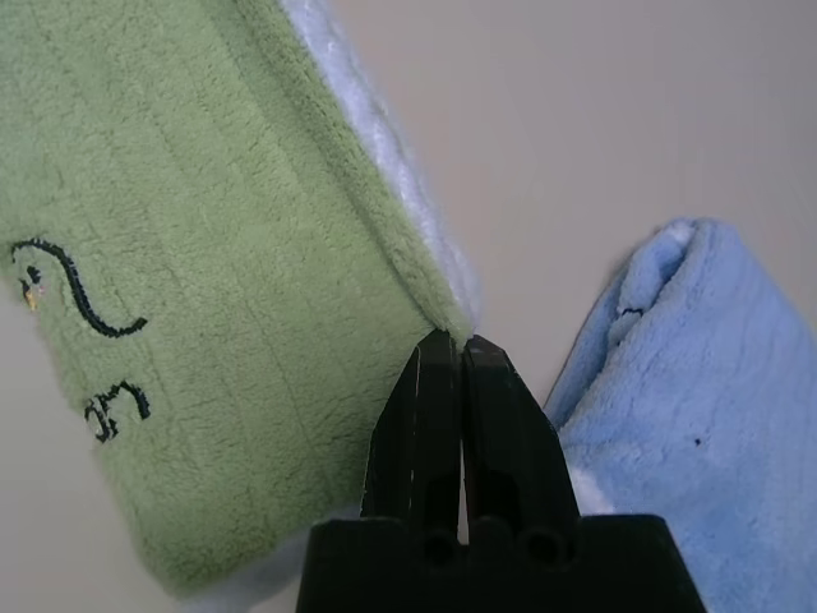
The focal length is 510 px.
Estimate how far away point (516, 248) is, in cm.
20.8
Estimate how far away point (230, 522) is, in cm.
12.3
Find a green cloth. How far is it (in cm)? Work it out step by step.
Position in the image: (243, 294)
Edge pixels: (41, 327), (364, 152)
Span in pixels = √((364 − 41)² + (327 − 152)²) = 367 px
Real span ≈ 9.4 cm
Depth = focal length × real span / span in pixels = 510 × 9.4 / 367 = 13.1 cm
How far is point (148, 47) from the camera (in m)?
0.14
